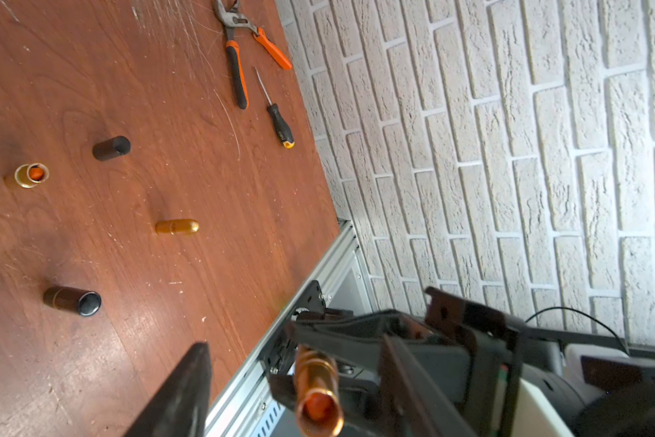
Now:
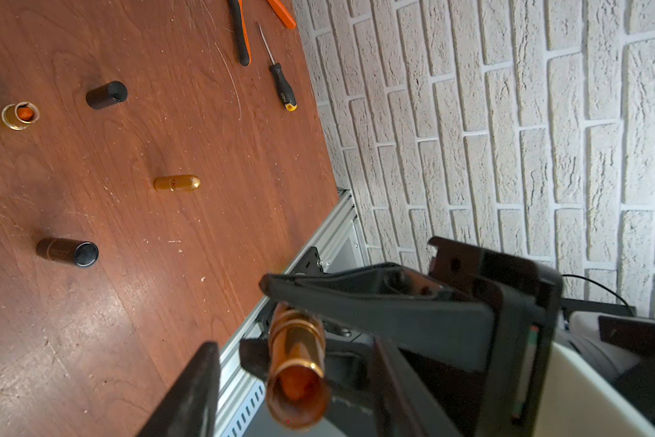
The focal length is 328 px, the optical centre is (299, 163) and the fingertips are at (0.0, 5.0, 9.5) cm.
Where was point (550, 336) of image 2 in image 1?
[518, 374]
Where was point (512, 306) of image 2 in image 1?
[484, 350]
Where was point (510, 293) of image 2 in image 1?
[483, 339]
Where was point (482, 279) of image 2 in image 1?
[462, 326]
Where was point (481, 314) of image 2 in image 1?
[460, 356]
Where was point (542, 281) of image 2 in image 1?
[509, 329]
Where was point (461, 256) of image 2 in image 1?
[448, 306]
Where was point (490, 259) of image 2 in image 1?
[470, 309]
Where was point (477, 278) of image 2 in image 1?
[459, 325]
